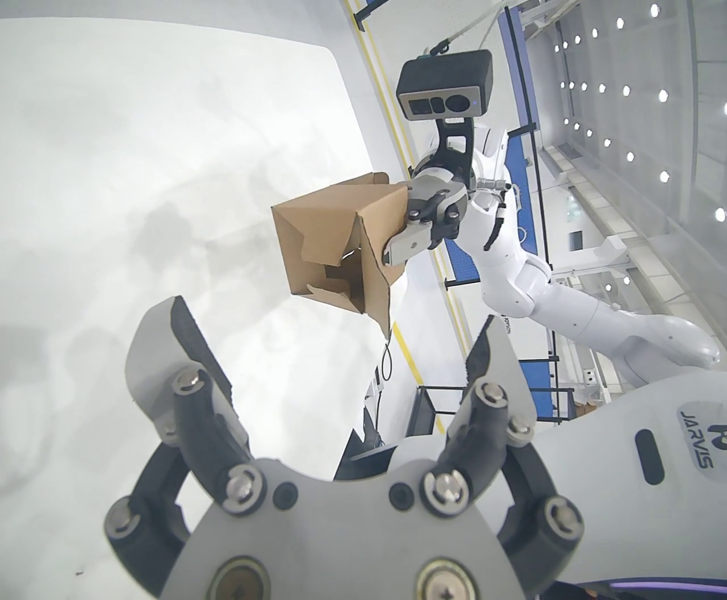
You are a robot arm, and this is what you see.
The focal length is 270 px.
Input: Give the depth of the point at (443, 365) relative to the camera.
Output: 291.3 cm.
Input: Which is nearer in depth, the point at (482, 72) or the point at (141, 317)?
Output: The point at (482, 72).
Input: For this image, determine the depth of the point at (209, 173).
Output: 29.2 cm.
Input: Would the point at (366, 38) be more than 600 cm from the camera in this shot?
Output: No.
